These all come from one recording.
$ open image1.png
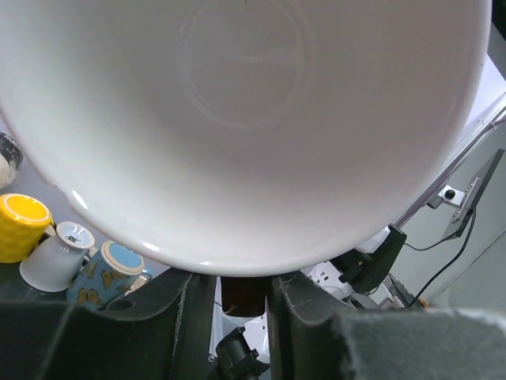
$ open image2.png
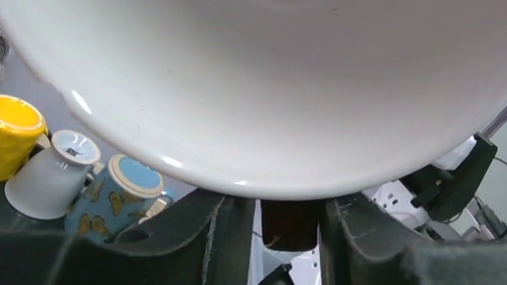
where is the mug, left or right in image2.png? left
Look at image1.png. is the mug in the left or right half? left
